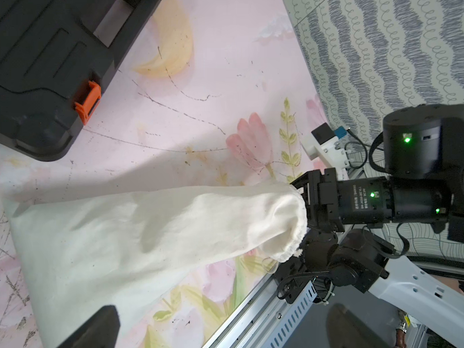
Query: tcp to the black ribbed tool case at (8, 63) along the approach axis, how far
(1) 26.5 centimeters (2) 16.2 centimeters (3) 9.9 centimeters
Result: (2)
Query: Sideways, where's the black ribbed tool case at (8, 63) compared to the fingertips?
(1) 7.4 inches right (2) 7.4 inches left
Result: (2)
